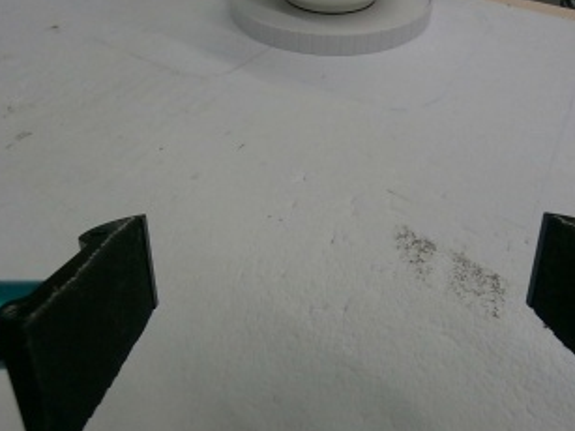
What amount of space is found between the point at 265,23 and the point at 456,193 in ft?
0.634

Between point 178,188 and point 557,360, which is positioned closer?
point 557,360

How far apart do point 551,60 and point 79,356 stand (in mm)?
336

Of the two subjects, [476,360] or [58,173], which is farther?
[58,173]

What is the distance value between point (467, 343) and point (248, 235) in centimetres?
9.9

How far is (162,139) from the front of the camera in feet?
0.758

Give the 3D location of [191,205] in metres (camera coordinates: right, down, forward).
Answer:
(-0.046, -0.005, 0.197)

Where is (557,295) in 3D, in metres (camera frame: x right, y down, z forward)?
(0.055, 0.016, 0.081)

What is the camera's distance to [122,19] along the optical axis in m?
0.337

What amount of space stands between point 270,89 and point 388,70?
0.273ft

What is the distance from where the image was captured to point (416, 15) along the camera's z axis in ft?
1.000

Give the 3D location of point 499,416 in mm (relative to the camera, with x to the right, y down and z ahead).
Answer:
(70, 67, 132)

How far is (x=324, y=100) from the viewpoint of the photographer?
0.835 ft

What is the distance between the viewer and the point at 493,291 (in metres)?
0.163

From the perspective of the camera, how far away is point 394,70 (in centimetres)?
27.7

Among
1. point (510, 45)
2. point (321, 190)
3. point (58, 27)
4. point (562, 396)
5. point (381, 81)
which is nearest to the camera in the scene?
point (562, 396)

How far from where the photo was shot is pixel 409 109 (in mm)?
246

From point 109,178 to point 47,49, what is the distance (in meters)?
0.165

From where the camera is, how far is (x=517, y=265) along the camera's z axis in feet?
0.559

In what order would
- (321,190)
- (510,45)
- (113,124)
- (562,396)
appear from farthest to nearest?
(510,45)
(113,124)
(321,190)
(562,396)

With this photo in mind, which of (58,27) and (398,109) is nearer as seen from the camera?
(398,109)

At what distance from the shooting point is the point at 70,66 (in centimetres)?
28.8

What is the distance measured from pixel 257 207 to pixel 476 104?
0.157 m
